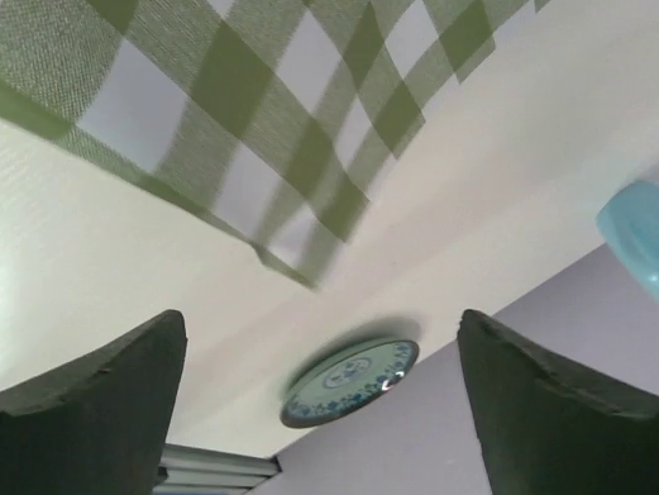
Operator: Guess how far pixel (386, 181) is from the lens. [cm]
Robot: 29.6 cm
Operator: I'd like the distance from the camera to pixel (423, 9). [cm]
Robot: 21.8 cm
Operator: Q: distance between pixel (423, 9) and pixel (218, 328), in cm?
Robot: 22.7 cm
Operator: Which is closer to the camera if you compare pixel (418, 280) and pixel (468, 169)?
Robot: pixel (468, 169)
